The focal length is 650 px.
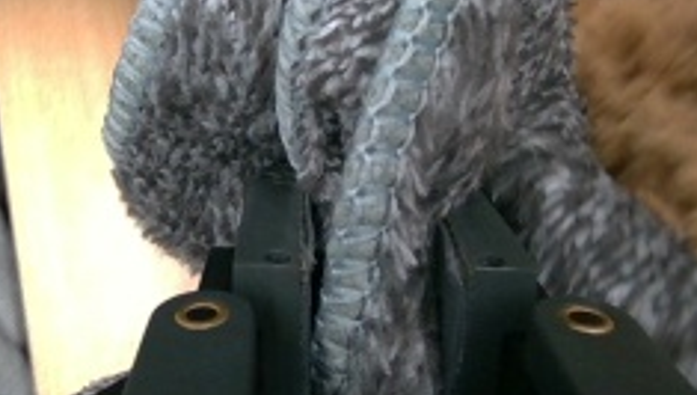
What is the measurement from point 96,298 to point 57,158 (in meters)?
0.049

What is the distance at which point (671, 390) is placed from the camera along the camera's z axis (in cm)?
6.3

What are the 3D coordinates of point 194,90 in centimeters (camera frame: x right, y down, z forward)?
(-2.3, -1.6, 9.3)

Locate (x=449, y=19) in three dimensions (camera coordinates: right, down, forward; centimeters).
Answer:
(1.2, -2.1, 7.9)

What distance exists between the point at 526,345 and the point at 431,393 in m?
0.015

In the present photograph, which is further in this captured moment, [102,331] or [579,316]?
[102,331]

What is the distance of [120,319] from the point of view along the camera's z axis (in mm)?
184

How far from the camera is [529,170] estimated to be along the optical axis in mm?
98

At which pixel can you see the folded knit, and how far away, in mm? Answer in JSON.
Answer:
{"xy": [345, 19], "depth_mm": 82}

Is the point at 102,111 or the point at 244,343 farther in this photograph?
the point at 102,111

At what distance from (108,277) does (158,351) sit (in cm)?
13.5

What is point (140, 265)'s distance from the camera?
0.189 m

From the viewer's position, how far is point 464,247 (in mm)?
81

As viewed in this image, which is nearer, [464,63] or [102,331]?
[464,63]

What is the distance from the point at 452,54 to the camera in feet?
0.261

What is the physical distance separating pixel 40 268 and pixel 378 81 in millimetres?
151

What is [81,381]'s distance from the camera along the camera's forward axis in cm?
17.8

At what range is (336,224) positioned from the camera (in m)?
0.081
